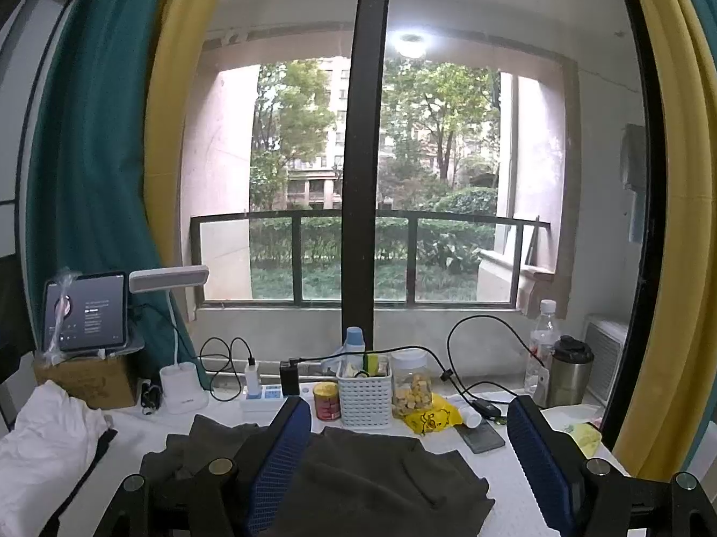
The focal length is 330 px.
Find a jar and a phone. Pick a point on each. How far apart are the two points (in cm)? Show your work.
Jar: at (411, 384), depth ≈ 58.1 cm
Phone: at (483, 435), depth ≈ 55.7 cm
Gap across the image ≈ 15.9 cm
Depth gap = 58.1 − 55.7 = 2.4 cm
Distance = √(gap across the image² + depth gap²) = √(15.9² + 2.4²) = 16.1 cm
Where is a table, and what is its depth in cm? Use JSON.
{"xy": [526, 502], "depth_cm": 39.9}
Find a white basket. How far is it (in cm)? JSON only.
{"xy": [366, 401], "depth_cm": 57.0}
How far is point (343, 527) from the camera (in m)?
0.36
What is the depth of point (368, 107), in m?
0.57
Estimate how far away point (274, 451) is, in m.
0.08
